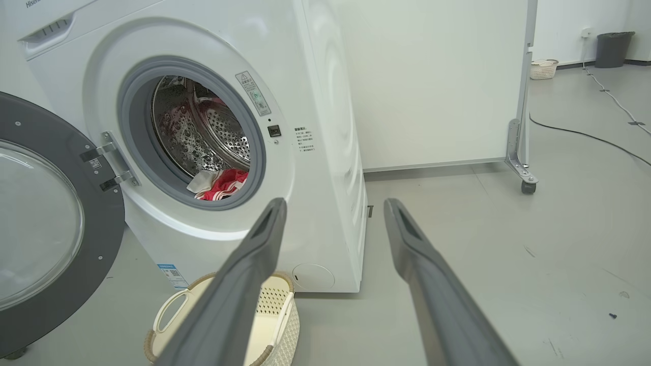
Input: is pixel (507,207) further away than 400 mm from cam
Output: yes
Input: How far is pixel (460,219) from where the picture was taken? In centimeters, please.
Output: 86.9 cm
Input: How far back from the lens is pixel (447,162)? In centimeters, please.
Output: 107.1 cm
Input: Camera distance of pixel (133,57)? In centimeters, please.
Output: 44.2 cm
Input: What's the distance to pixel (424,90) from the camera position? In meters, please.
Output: 0.923 m
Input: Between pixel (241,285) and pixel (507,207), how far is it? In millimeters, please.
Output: 1047 mm
